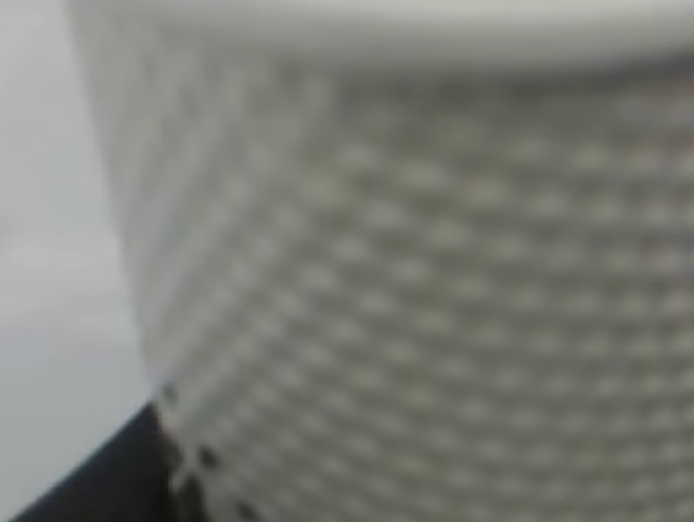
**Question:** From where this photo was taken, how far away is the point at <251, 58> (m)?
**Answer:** Around 0.06 metres.

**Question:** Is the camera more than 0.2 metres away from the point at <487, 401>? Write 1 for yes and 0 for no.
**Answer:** 0

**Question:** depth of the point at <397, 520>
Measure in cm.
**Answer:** Looks like 7 centimetres.

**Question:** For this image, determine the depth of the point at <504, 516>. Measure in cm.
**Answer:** Somewhere near 7 centimetres.

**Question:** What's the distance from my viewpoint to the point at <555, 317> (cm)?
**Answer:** 6 centimetres from the camera.

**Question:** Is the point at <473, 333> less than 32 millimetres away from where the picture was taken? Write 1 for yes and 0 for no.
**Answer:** 0

